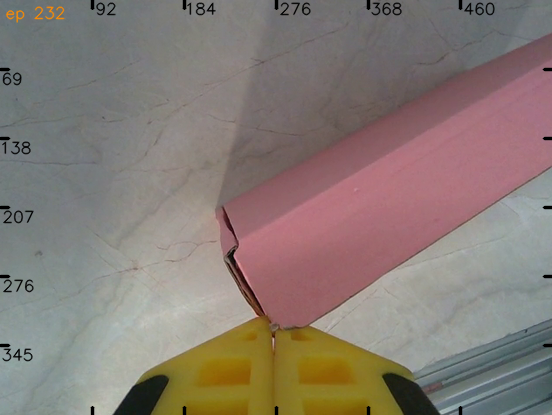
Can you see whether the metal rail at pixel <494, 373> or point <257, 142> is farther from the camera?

metal rail at pixel <494, 373>

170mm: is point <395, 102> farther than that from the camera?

Yes

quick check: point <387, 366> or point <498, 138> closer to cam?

point <387, 366>

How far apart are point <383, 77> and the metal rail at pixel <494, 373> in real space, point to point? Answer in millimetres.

271

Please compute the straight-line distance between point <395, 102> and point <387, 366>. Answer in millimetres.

204

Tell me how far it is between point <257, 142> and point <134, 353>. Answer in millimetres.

157

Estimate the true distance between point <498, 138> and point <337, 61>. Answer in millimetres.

139

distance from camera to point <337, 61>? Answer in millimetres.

218

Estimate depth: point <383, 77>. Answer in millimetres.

227

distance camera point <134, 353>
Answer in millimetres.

220

